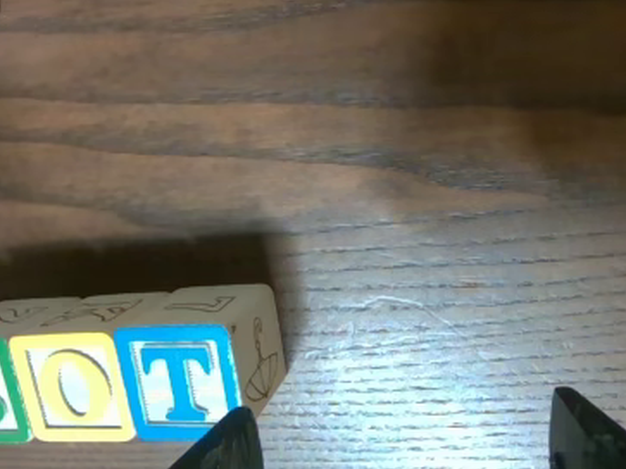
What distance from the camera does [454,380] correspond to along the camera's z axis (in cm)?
15.0

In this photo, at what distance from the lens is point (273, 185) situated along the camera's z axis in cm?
15.3

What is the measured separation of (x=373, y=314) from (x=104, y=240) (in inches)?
3.20

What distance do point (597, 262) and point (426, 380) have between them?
0.182ft

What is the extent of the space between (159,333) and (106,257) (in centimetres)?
4.6

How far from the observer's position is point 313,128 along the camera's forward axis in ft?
0.48

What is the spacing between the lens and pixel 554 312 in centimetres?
13.8

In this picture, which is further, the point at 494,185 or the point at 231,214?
the point at 231,214

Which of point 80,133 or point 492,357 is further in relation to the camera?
point 80,133

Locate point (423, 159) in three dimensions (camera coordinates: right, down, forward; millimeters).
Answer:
(28, -19, 140)

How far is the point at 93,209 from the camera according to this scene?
0.17 m

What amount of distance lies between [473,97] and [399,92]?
18 millimetres

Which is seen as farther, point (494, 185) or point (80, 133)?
point (80, 133)

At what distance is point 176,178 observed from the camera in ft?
0.53

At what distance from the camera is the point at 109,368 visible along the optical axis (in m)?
0.14

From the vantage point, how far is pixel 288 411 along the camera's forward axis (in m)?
0.17

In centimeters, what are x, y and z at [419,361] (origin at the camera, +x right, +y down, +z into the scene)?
(3.0, 3.5, 15.2)

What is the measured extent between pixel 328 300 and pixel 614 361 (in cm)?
7.8

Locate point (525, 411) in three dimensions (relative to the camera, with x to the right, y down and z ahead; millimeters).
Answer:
(58, 49, 146)

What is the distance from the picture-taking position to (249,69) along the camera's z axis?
5.81 inches

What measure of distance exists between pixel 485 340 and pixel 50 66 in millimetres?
140
